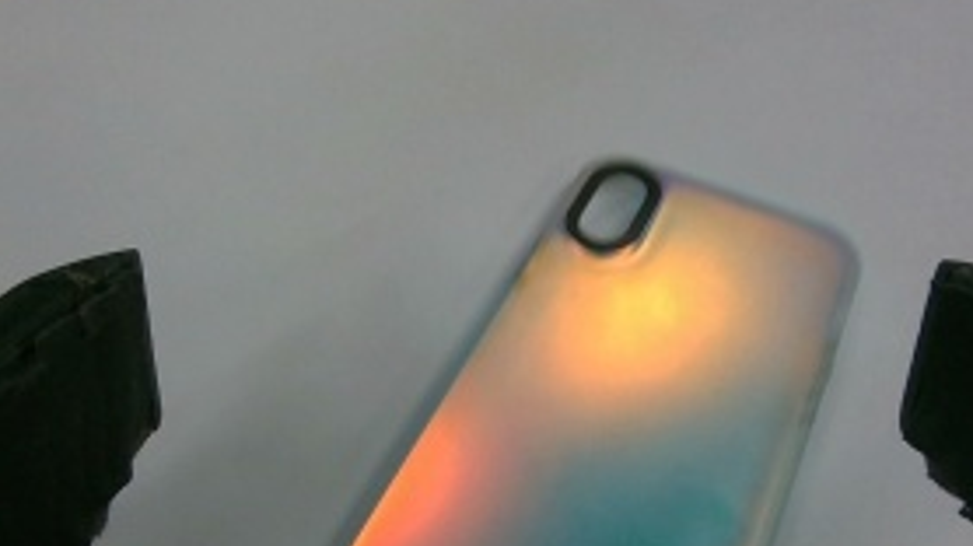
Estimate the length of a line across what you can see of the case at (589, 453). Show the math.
Real span ≈ 7.6 cm
Edges: (443, 400), (771, 521)
Span in pixels = sqrt((771 - 443)^2 + (521 - 400)^2) = 350 px
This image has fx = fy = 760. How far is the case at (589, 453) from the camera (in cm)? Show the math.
Depth = focal length * real span / span in pixels = 760 * 7.6 / 350 = 16.5 cm
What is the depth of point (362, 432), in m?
0.176
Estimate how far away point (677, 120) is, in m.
0.229
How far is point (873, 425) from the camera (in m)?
0.173
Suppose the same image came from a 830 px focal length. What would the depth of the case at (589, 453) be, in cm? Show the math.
Depth = focal length * real span / span in pixels = 830 * 7.6 / 350 = 18.0 cm
